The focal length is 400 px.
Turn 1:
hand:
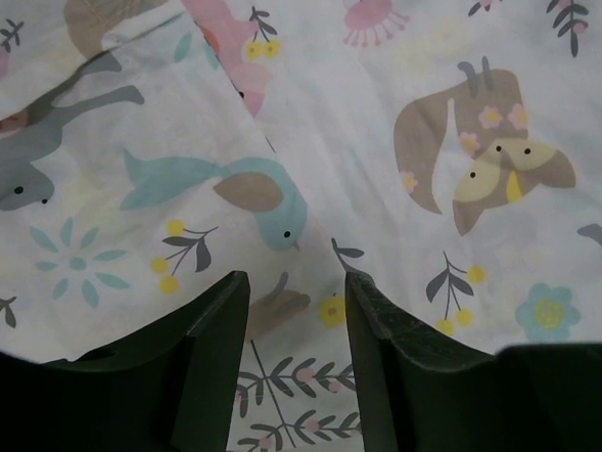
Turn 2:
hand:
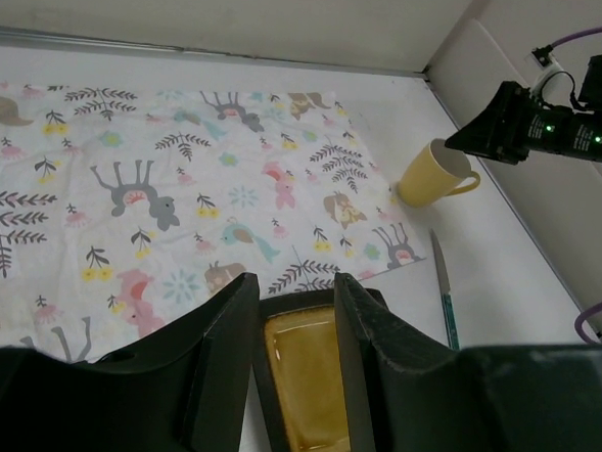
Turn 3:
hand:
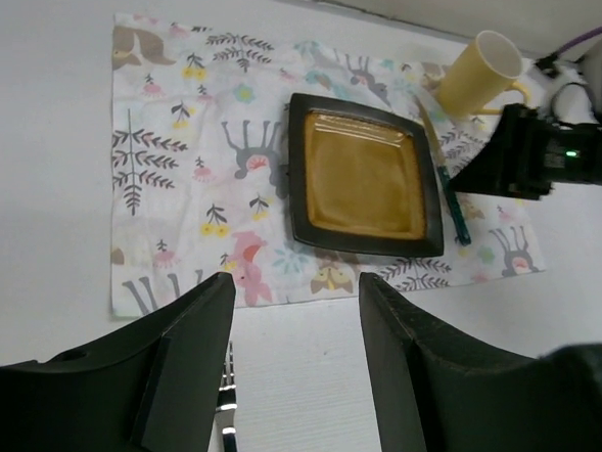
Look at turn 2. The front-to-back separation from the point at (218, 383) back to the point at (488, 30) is 758 millimeters.
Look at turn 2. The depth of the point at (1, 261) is 379 millimeters.
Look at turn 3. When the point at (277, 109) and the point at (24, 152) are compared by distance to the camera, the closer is the point at (24, 152).
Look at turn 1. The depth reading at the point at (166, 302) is 165 millimeters.
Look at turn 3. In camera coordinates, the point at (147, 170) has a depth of 407 millimeters.
